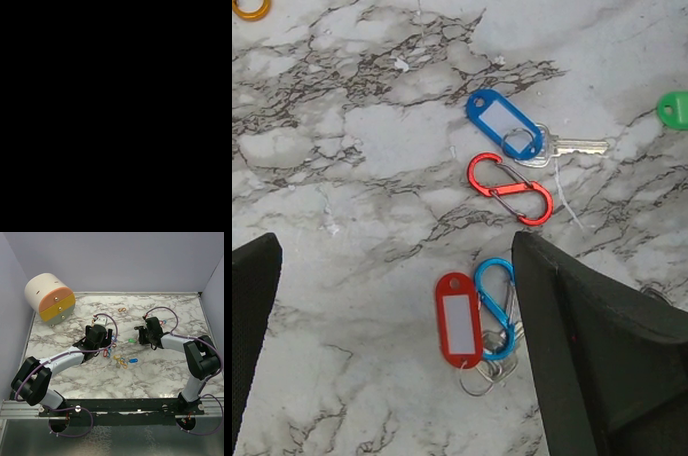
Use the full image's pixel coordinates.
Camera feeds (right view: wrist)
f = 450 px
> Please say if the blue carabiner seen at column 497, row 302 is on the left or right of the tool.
Right.
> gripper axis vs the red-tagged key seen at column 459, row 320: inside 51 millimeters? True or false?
False.
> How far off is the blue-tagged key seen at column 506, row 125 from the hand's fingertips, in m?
Roughly 0.124 meters.
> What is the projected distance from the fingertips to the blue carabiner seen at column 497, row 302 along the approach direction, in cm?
Roughly 2.4 centimeters.
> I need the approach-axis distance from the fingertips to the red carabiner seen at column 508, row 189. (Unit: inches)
Roughly 2.8 inches.
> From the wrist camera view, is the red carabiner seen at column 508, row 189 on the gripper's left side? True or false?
False.
